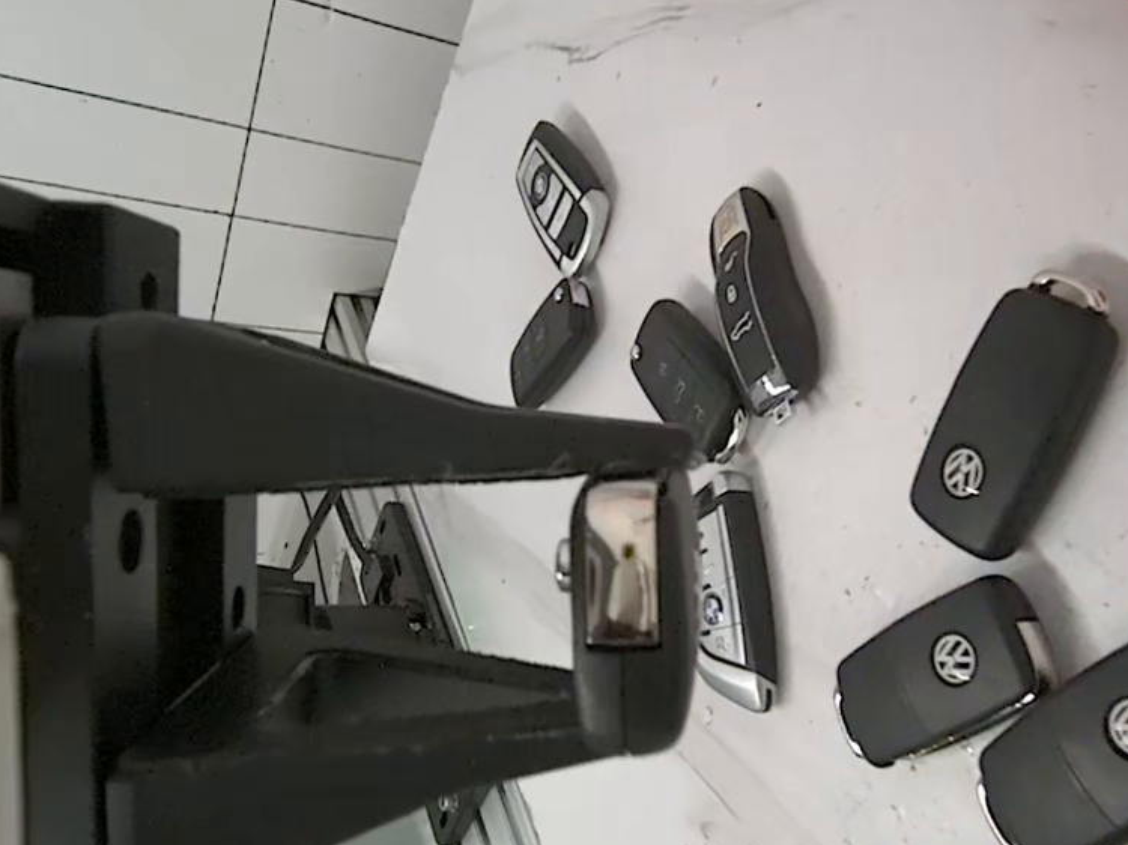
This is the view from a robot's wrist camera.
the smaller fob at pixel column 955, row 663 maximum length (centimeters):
6.4
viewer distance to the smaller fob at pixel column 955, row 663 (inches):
10.5
